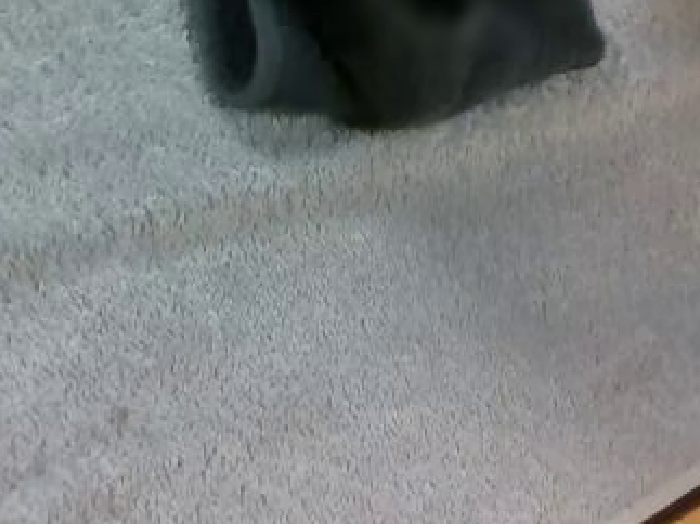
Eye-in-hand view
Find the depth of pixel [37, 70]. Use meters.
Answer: The depth is 0.339 meters.
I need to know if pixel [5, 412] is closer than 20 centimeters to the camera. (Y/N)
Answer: N
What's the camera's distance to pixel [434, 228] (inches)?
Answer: Approximately 16.2 inches.
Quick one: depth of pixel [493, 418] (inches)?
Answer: 16.5 inches from the camera.
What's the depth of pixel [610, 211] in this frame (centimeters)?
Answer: It's roughly 46.3 centimeters from the lens.
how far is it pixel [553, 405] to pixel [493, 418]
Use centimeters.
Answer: approx 2.7 centimeters
